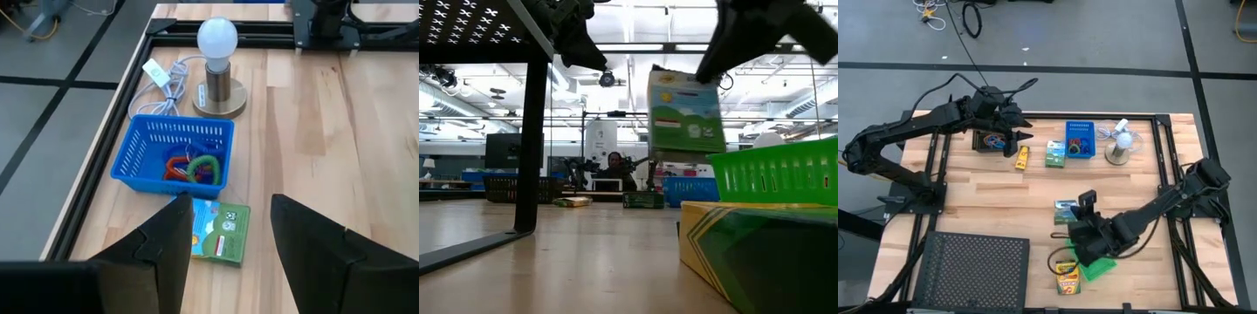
jaw tip to the blue bin at (x=175, y=157) distance ... 0.306 m
